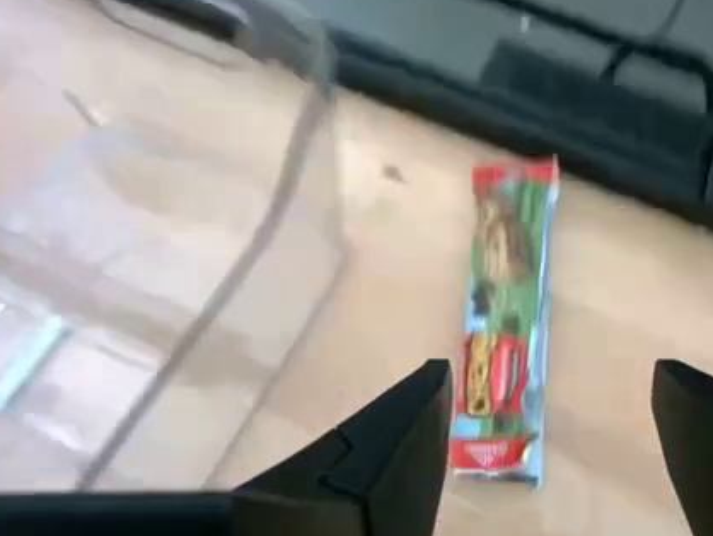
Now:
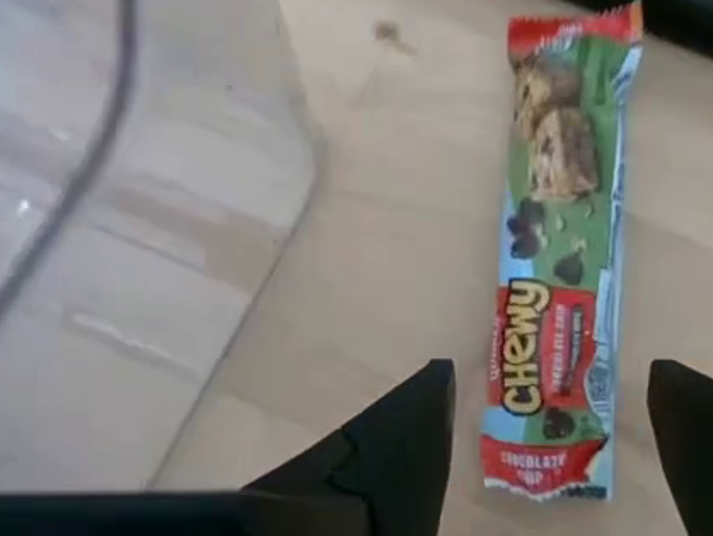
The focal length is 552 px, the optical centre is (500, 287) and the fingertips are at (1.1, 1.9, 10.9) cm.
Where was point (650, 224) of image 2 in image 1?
[566, 298]
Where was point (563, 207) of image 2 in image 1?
[508, 284]
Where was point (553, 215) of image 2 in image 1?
[501, 290]
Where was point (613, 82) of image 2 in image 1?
[540, 207]
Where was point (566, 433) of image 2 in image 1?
[508, 428]
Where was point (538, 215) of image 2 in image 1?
[491, 290]
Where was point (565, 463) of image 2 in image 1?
[507, 450]
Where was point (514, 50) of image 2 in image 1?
[476, 185]
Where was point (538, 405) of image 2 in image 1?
[489, 411]
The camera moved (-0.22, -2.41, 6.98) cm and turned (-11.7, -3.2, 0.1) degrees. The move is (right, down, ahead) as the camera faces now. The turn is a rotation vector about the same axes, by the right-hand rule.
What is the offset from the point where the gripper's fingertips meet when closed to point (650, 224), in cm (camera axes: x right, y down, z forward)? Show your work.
Same point in image 1: (566, 298)
Lens distortion: small
Without the rotation = (566, 298) rotated by (11.7, 3.2, -0.1) degrees = (599, 184)
Shift in x = 599 - 650 = -51 px
Pixels from centre = 599 - 500 = 99 px
Depth = (focal length · move right - pixels from centre · move ahead) / shift = (552 · (-0.22) - 99 · 6.98) / (-51) = (-121.44 - 691.02) / (-51) = -812.46 / (-51) = 15.9 cm
Right of the camera = (x - centre x) · depth / focal length = (650 - 500) · 15.9 / 552 = 4.3 cm
Down from the camera = (y - centre y) · depth / focal length = (224 - 287) · 15.9 / 552 = -1.8 cm
Offset = (right, down, depth) - fingertips = (4.3, -1.8, 15.9) - (1.1, 1.9, 10.9) = (3.2, -3.7, 5.0) cm
If I closed now, would that point be between the fingertips? no
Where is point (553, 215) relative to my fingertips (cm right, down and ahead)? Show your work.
Same point in image 1: (501, 290)
Lens distortion: small
Without the rotation = (501, 290) rotated by (11.7, 3.2, -0.1) degrees = (532, 176)
Shift in y = 176 - 215 = -39 px
Pixels from centre = 176 - 287 = -111 px
Depth = (focal length · move down - pixels from centre · move ahead) / shift = (552 · (-2.41) - (-111) · 6.98) / (-39) = (-1330.32 - (-774.78)) / (-39) = -555.54 / (-39) = 14.2 cm
Right of the camera = (x - centre x) · depth / focal length = (553 - 500) · 14.2 / 552 = 1.4 cm
Down from the camera = (y - centre y) · depth / focal length = (215 - 287) · 14.2 / 552 = -1.9 cm
Offset = (right, down, depth) - fingertips = (1.4, -1.9, 14.2) - (1.1, 1.9, 10.9) = (0.3, -3.8, 3.3) cm
If I closed now, would that point be between the fingertips? no
